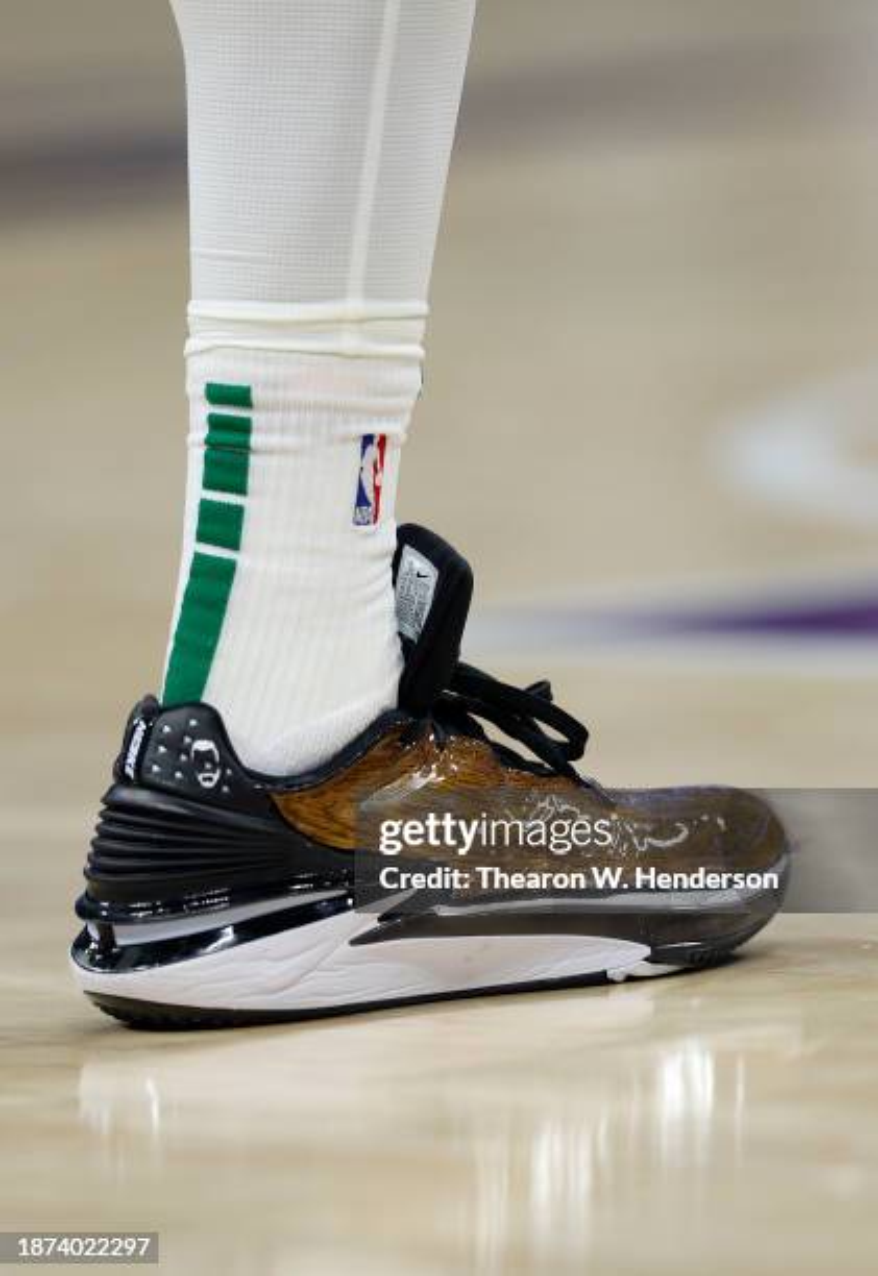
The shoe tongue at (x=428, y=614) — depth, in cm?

Looks like 181.5 centimetres.

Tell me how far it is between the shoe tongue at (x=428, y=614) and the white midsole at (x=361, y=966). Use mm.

About 161 millimetres, straight-line.

